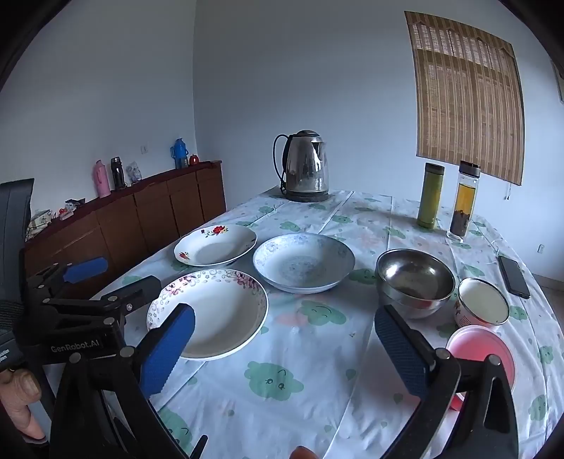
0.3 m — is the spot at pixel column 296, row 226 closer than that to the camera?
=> No
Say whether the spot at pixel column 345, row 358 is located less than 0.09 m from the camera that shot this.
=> No
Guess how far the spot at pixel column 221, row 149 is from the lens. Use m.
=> 2.39 m
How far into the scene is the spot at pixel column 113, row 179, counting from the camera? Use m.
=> 1.61 m
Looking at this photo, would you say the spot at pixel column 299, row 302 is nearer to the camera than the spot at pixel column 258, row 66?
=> Yes
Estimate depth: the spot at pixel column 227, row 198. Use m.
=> 2.68 m
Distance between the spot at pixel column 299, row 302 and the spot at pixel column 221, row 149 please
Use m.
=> 2.54 m
